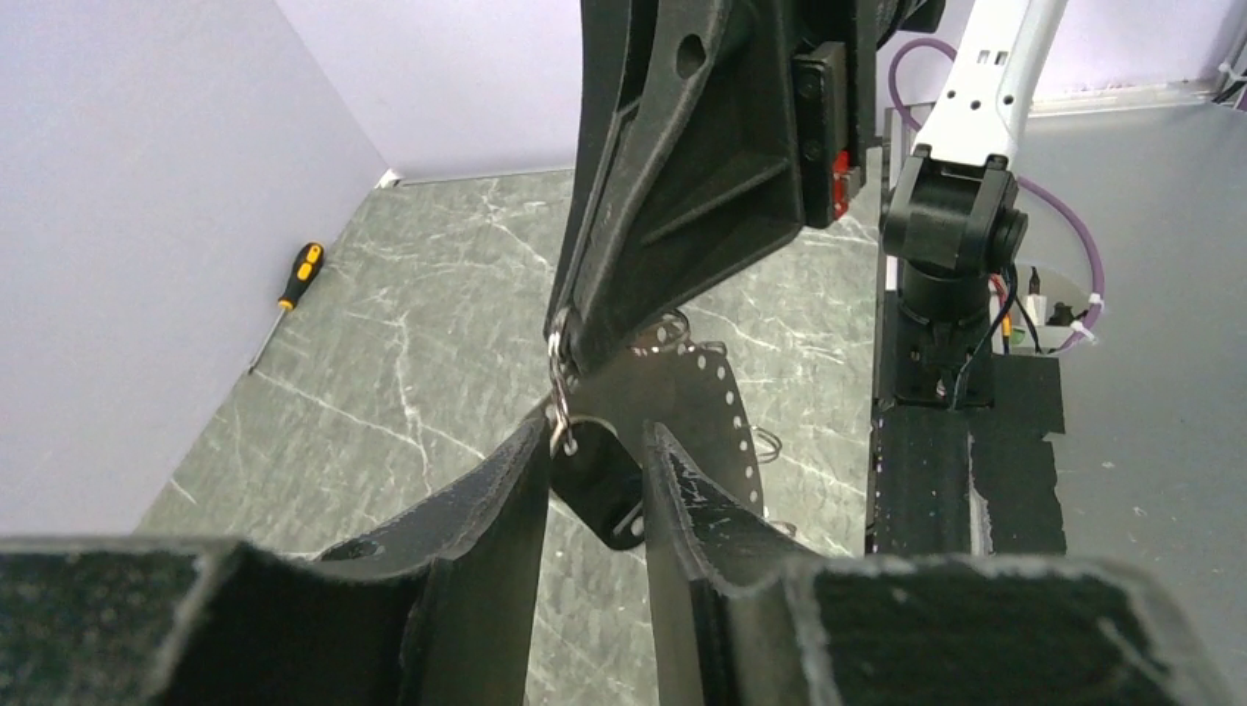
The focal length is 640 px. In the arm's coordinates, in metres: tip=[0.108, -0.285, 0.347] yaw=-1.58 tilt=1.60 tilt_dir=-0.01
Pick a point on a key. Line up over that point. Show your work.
Key: pixel (600, 497)
Going straight down, the gripper lands: below the picture
Gap right in the picture ≈ -0.010 m
Gap up in the picture ≈ 0.002 m
Picture right, in the arm's axes = (cos(yaw), sin(yaw)) = (cos(-1.58), sin(-1.58)) = (-0.009, -1.000)
Picture up, in the arm's axes = (-sin(yaw), cos(yaw)) = (1.000, -0.009)
Move = gap right · picture right + gap up · picture up = -0.010 · (-0.009, -1.000) + 0.002 · (1.000, -0.009) = (0.002, 0.010) m
New position = tip + move = (0.108, -0.285) + (0.002, 0.010) = (0.110, -0.275) m
Length of the move = √(0.002² + 0.010²) = 0.010 m
Lined up before moving (within 0.02 m)? 0.010 < 0.02, so yes
